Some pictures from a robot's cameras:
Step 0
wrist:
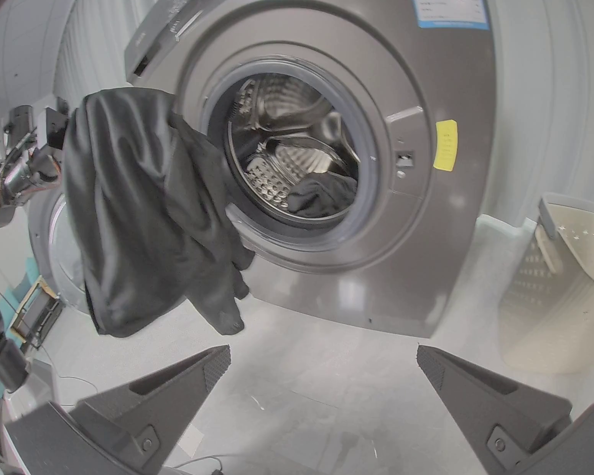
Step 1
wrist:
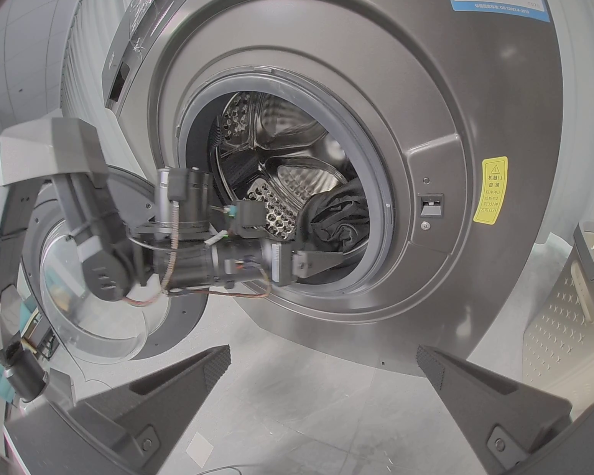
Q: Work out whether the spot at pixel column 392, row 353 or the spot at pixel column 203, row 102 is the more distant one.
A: The spot at pixel column 392, row 353.
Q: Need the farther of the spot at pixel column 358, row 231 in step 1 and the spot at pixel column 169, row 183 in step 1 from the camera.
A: The spot at pixel column 358, row 231 in step 1.
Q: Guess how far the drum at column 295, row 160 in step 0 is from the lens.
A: 61.4 centimeters.
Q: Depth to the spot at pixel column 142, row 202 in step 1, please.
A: 30.0 centimeters.
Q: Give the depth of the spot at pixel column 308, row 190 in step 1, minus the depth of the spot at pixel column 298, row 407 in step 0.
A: 16.8 centimeters.
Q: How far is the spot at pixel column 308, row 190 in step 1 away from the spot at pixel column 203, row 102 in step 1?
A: 40.4 centimeters.
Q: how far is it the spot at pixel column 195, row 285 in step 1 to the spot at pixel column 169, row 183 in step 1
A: 10.8 centimeters.
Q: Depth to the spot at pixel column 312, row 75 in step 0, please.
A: 18.8 centimeters.
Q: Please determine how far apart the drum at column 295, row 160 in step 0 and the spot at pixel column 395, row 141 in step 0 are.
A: 45.3 centimeters.
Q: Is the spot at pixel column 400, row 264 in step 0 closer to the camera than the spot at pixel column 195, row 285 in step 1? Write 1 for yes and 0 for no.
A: 0
